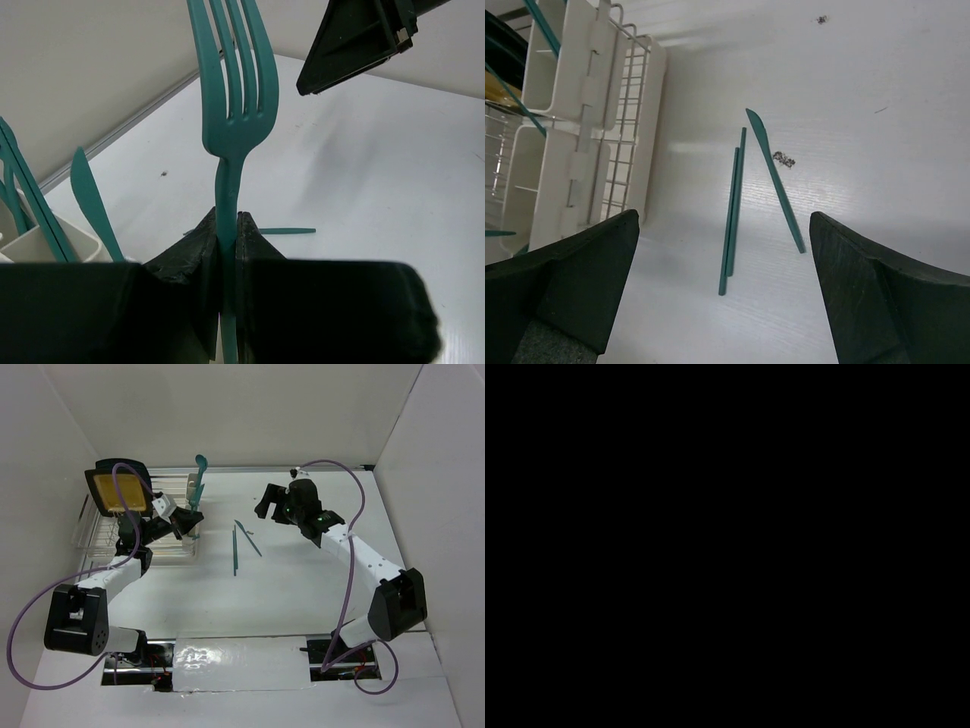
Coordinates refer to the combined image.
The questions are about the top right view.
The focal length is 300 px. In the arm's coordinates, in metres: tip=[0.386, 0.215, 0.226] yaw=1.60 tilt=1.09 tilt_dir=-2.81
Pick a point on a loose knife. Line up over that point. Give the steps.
Loose knife: at (774, 182)
Spot straight below the gripper: (823, 219)
Error right in the picture ≈ -0.055 m
Error up in the picture ≈ 0.044 m
Picture right, in the arm's axes = (cos(yaw), sin(yaw)) = (cos(1.60), sin(1.60)) = (-0.029, 1.000)
Picture up, in the arm's axes = (-sin(yaw), cos(yaw)) = (-1.000, -0.029)
Move = error right × picture right + error up × picture up = -0.055 × (-0.029, 1.000) + 0.044 × (-1.000, -0.029) = (-0.042, -0.056) m
Goal = tip + move = (0.386, 0.215) + (-0.042, -0.056) = (0.344, 0.159) m
Length of the move = √((-0.042)² + (-0.056)²) = 0.070 m
Already lined up (within 0.02 m)? 0.070 ≥ 0.02, so no
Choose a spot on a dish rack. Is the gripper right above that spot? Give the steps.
Dish rack: at (632, 113)
Spot straight below the gripper: (823, 219)
Error right in the picture ≈ -0.236 m
Error up in the picture ≈ 0.143 m
Picture right, in the arm's axes = (cos(yaw), sin(yaw)) = (cos(1.60), sin(1.60)) = (-0.029, 1.000)
Picture up, in the arm's axes = (-sin(yaw), cos(yaw)) = (-1.000, -0.029)
Move = error right × picture right + error up × picture up = -0.236 × (-0.029, 1.000) + 0.143 × (-1.000, -0.029) = (-0.136, -0.240) m
Goal = tip + move = (0.386, 0.215) + (-0.136, -0.240) = (0.250, -0.025) m
Length of the move = √((-0.136)² + (-0.240)²) = 0.276 m
Lined up (within 0.02 m)? 0.276 ≥ 0.02, so no
